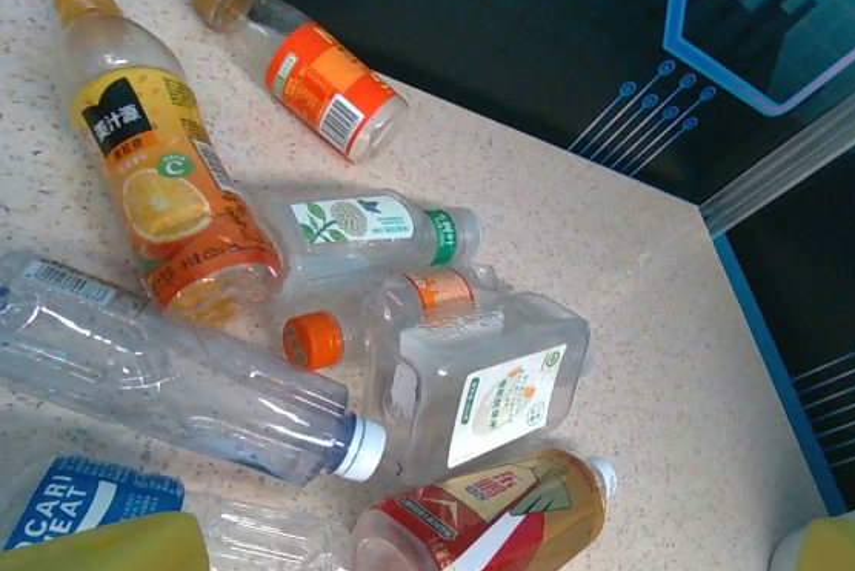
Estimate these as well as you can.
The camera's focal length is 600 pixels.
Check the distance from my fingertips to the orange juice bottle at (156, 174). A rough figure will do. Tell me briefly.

From the fingertips, the distance to the orange juice bottle at (156, 174) comes to 27 centimetres.

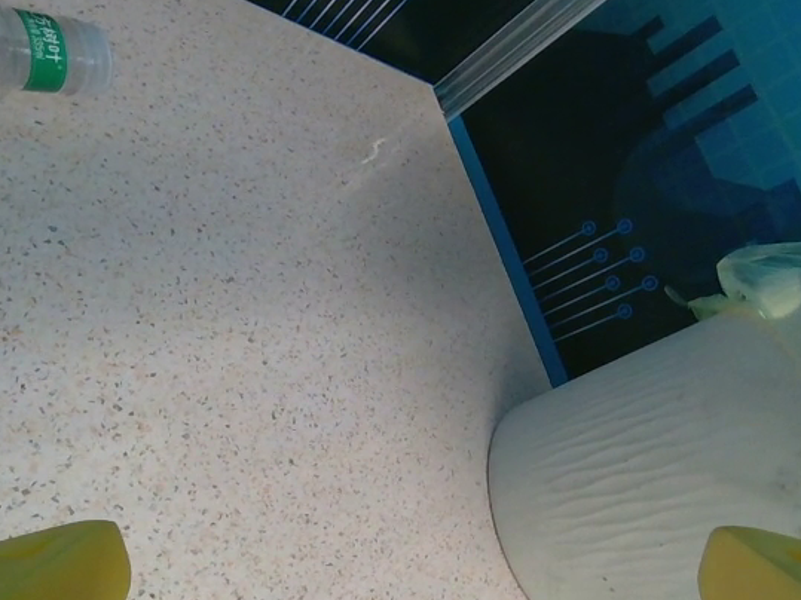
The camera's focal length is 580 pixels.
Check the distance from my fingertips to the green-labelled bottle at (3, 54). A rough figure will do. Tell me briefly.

From the fingertips, the distance to the green-labelled bottle at (3, 54) comes to 33 centimetres.

